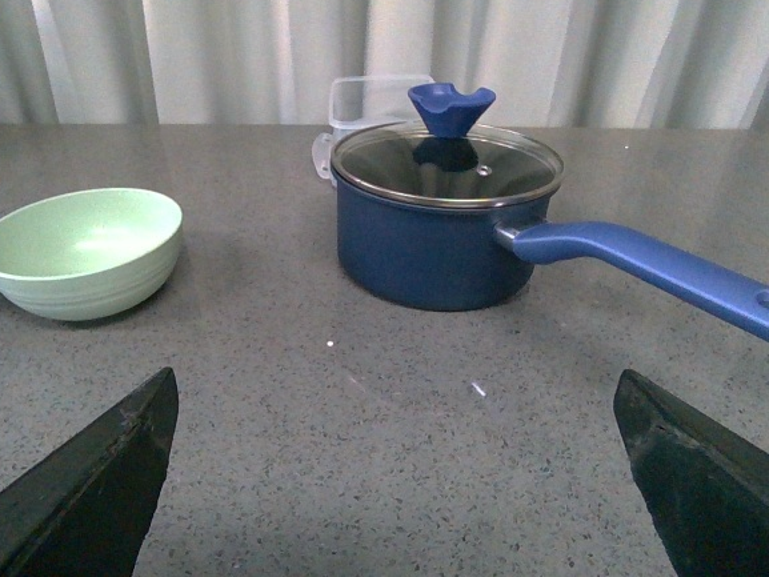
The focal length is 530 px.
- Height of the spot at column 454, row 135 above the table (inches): 4.4
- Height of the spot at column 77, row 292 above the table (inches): 1.7
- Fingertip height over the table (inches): 6.2
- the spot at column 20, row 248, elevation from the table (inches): 1.4
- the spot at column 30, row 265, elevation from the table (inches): 0.9
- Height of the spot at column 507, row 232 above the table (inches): 2.8
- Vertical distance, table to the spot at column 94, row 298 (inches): 1.4
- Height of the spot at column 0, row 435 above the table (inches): 0.0
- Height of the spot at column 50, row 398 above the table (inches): 0.0
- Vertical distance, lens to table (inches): 9.0
